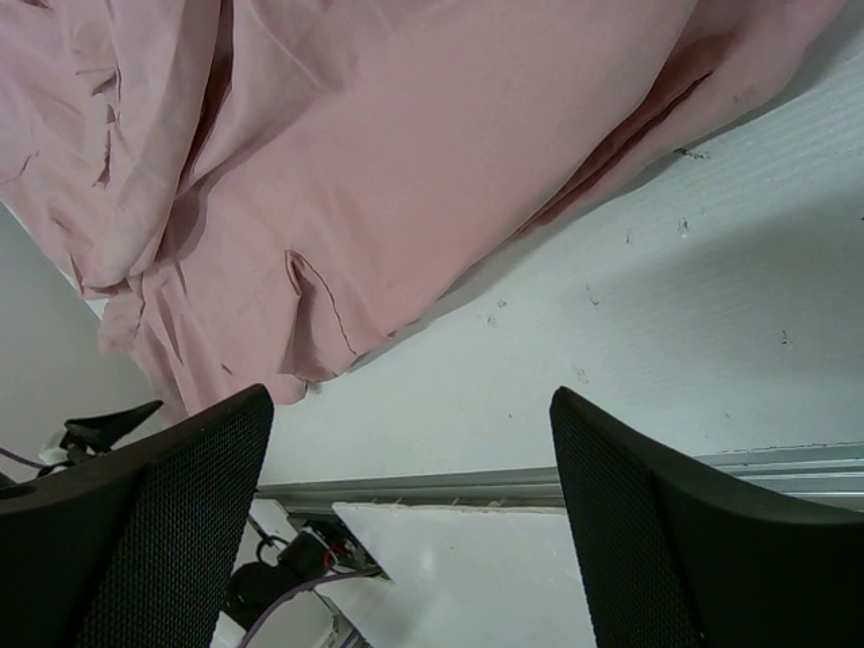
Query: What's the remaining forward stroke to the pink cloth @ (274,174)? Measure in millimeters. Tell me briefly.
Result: Around 183 millimetres forward.
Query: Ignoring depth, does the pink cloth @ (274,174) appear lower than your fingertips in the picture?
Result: No.
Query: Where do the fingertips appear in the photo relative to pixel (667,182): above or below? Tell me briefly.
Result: In the photo, the fingertips are below pixel (667,182).
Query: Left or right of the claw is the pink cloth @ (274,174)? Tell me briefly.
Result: Left, no doubt.
